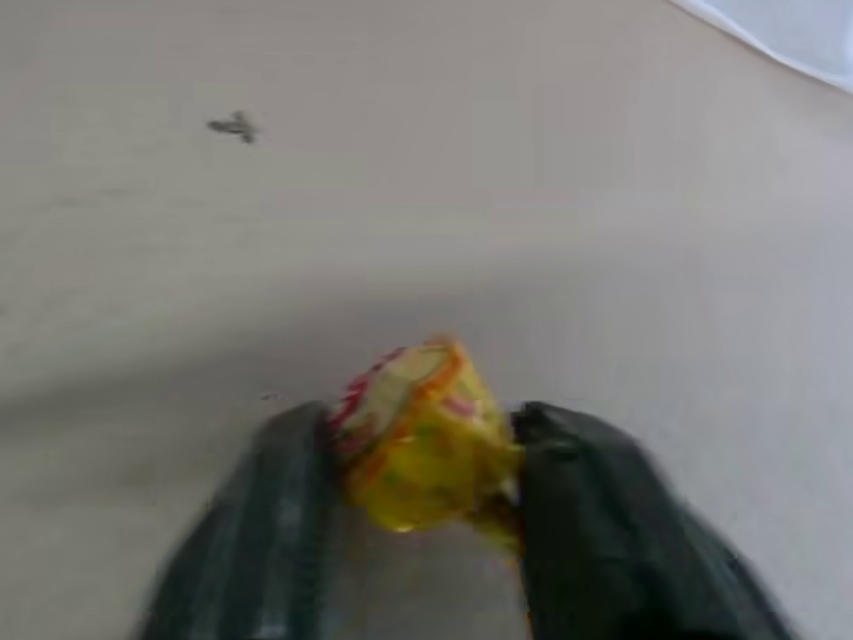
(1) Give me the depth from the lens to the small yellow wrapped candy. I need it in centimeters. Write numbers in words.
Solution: Nine centimetres
